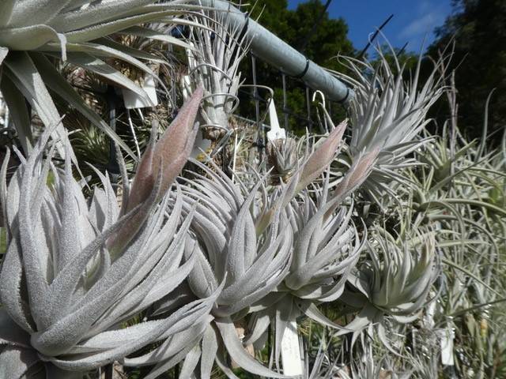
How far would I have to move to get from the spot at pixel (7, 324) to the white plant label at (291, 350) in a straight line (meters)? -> about 0.281 m
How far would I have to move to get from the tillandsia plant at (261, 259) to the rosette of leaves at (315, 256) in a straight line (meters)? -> about 0.087 m
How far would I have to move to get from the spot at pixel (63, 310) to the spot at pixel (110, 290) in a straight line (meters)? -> about 0.033 m
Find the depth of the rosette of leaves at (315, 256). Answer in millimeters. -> about 576 mm
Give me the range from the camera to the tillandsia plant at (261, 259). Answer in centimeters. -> about 50.5 cm
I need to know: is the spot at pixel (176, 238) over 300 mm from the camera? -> yes
